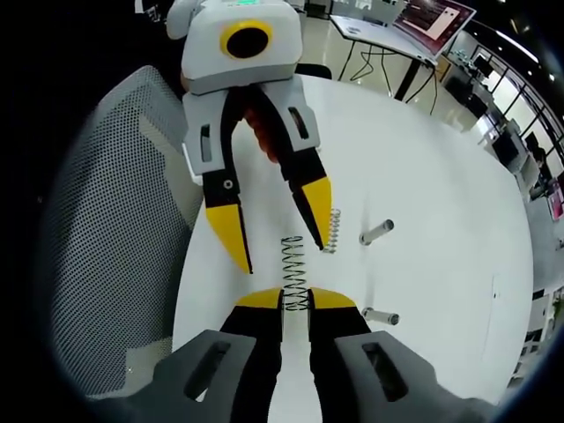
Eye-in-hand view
For my depth test, please say which of the spot at (418, 118) and the spot at (330, 159) is the farther object.
The spot at (418, 118)
For my depth test, please say which of the white worktop located at (423, 176) and the spot at (343, 261) is the farther object.
The white worktop located at (423, 176)
For my depth test, please say which of the spot at (196, 157) and the spot at (394, 205) is the farther object.
The spot at (394, 205)
How far does the camera sit from the spot at (360, 283)?
19.5 cm
Please determine how far apart the spot at (343, 261) and the spot at (394, 205) are.
11.7 cm
